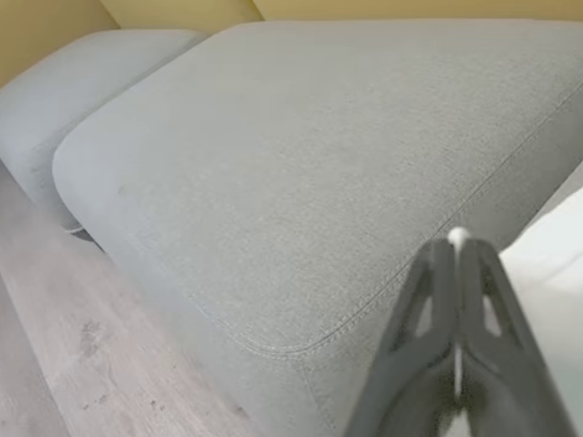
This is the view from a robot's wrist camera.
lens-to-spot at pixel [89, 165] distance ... 114.8 centimetres.
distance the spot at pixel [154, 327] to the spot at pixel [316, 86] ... 70.7 centimetres.
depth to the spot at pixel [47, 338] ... 154.7 centimetres.
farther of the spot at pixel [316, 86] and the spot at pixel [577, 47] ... The spot at pixel [316, 86].
